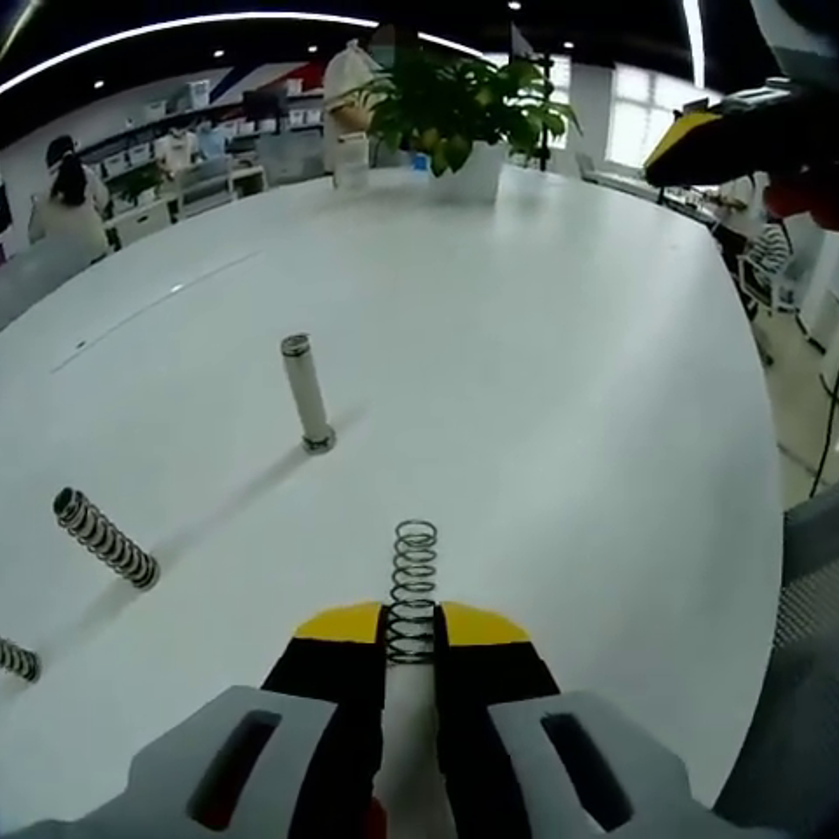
**Report the point-to-point distance between the small spring located at (413, 579) and the bare pin located at (306, 394). [millimeters] A rough figure will do. Leave out the unit.**
86

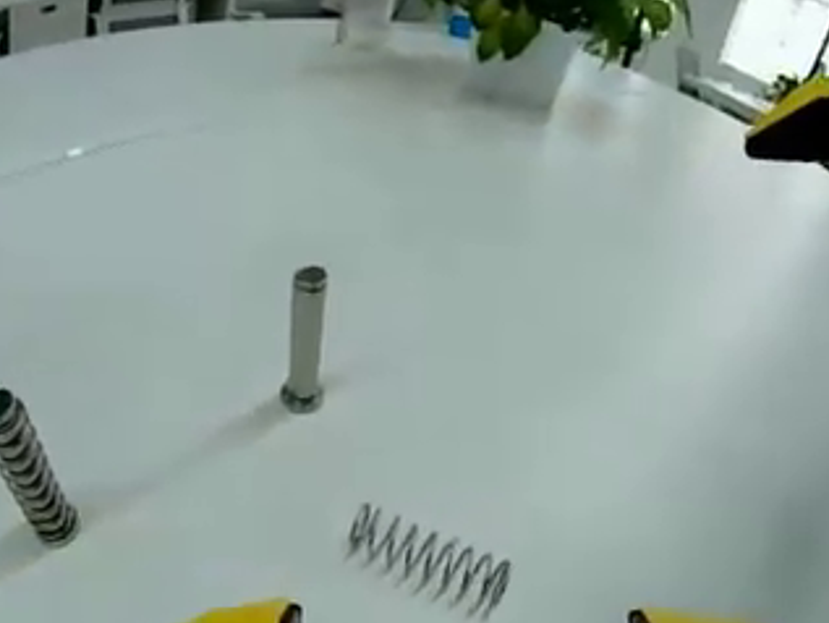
**Report the point-to-point distance between the loose spring located at (430, 558) and the bare pin located at (304, 338). [millimeters] A rough figure will do. Leave out the unit.**
87

